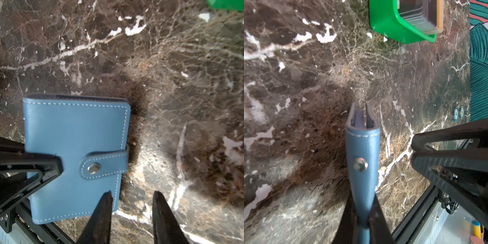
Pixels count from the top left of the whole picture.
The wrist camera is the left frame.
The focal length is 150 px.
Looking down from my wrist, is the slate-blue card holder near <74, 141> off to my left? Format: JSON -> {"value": true}
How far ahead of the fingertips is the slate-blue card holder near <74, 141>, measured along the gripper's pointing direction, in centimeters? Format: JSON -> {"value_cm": 3.4}
